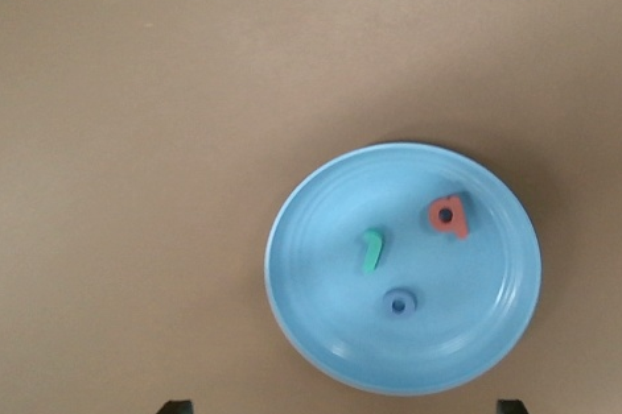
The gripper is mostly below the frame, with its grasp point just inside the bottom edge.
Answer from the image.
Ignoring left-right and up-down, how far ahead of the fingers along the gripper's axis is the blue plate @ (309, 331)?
22.6 cm
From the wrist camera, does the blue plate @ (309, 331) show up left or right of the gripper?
left
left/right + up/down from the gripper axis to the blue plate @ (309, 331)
left 4.4 cm, then down 4.5 cm
